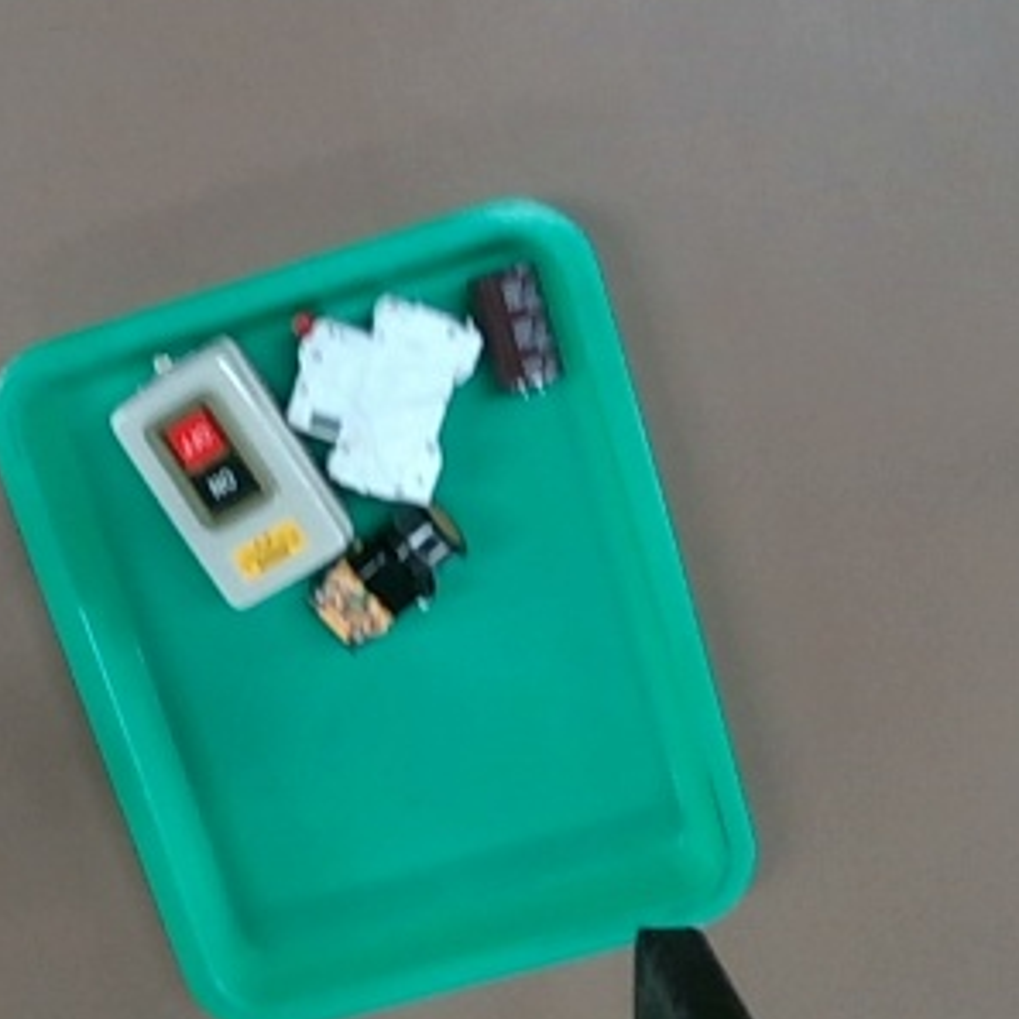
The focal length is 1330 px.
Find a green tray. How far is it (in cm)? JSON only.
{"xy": [434, 811], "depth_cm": 61.0}
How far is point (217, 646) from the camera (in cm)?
59.8
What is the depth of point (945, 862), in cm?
60.8
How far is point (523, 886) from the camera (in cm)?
61.0
